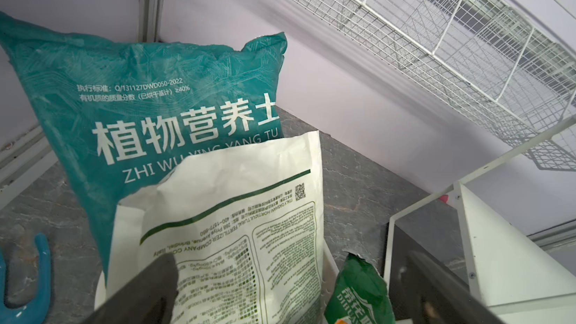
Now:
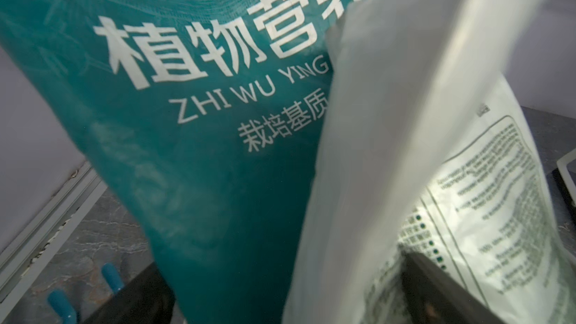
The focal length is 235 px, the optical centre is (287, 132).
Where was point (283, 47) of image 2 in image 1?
[197, 137]
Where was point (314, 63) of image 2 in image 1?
[213, 148]
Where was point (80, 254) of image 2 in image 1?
[14, 221]
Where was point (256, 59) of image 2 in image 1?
[178, 144]
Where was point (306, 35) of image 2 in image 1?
[212, 133]
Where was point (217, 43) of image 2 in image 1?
[157, 131]
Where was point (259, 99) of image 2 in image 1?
[172, 168]
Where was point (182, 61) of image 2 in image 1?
[134, 146]
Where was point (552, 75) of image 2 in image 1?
[411, 156]
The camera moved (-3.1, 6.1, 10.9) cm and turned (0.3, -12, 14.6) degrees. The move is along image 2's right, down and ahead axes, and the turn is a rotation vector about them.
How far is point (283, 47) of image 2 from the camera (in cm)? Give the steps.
In image 1: (197, 137)
Lens distortion: small, but non-square pixels can throw off triangulation
Estimated depth ≈ 11.3 cm
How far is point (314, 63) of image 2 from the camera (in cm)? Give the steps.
In image 1: (213, 148)
Lens distortion: small
Without the rotation = (213, 148) rotated by (-0.3, 12, -14.6) degrees = (270, 160)
Disparity in y = 160 − 63 = 97 px
Pixels from centre = 160 − 132 = 28 px
Depth = (focal length × move down − pixels from centre × move ahead) / disparity = (235 × 6.1 − 28 × 10.9) / 97 = (1433.5 − 305.2) / 97 = 1128.3 / 97 = 11.6 cm
